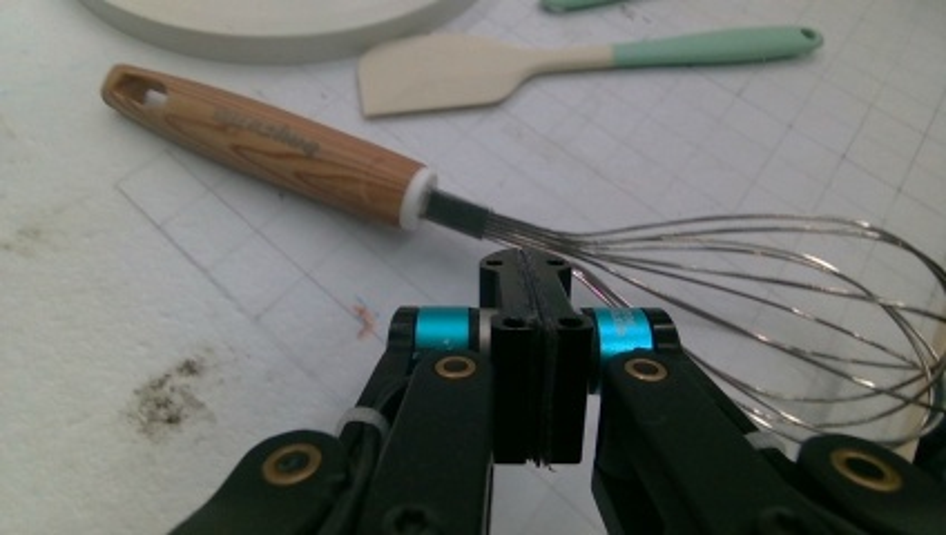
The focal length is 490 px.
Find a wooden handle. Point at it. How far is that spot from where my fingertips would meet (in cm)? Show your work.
Where the fingertips would meet: pixel (514, 298), depth: about 11.4 cm
Wooden handle: pixel (262, 139), depth: about 15.1 cm
Ahead = object depth - fingertip depth = 15.1 - 11.4 = 3.7 cm
Right of the fingertips: about -7.5 cm
Down from the fingertips: about -4.7 cm
Total distance = sqrt(ahead^2 + right^2 + down^2) = sqrt(3.7^2 + (-7.5)^2 + (-4.7)^2) = 9.6 cm
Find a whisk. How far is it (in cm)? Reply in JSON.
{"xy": [793, 326], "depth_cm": 15.8}
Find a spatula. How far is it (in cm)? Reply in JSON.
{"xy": [438, 72], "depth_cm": 18.9}
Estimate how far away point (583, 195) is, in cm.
17.4
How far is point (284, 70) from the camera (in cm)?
18.8
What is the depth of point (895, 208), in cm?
18.5
